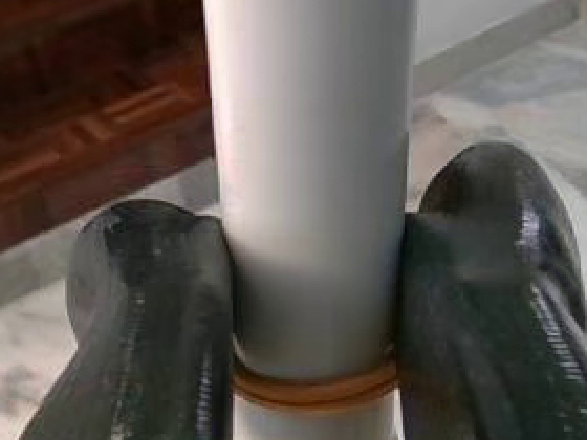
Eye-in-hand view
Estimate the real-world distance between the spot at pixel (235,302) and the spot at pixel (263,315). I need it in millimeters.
roughly 4 mm

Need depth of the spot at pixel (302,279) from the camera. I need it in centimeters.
roughly 8.9 cm

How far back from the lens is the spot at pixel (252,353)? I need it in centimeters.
roughly 9.7 cm

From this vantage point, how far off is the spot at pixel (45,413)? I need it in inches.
roughly 2.8 in

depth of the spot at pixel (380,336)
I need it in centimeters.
roughly 9.6 cm

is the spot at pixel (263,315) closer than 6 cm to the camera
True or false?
false

